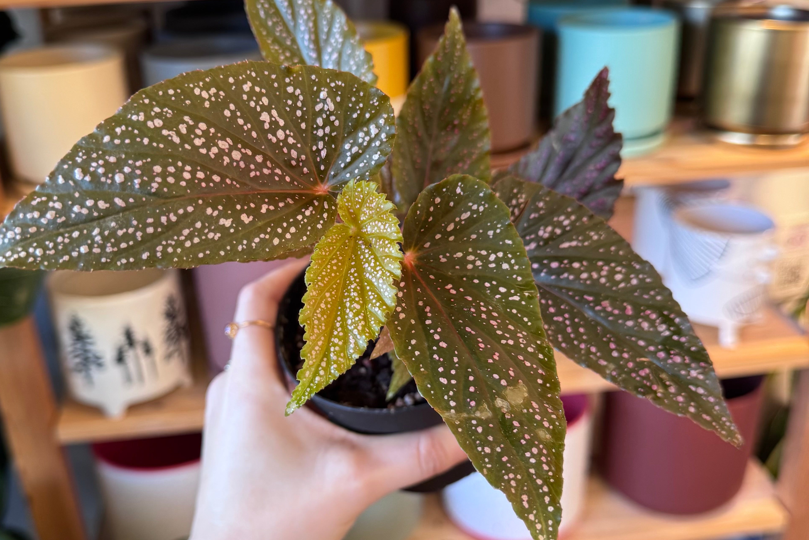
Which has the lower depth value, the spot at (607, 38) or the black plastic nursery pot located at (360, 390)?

The black plastic nursery pot located at (360, 390).

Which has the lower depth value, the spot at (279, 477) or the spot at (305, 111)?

The spot at (305, 111).

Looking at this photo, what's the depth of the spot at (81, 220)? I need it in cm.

44.7 cm.

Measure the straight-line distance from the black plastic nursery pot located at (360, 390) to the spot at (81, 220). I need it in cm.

16.2 cm.

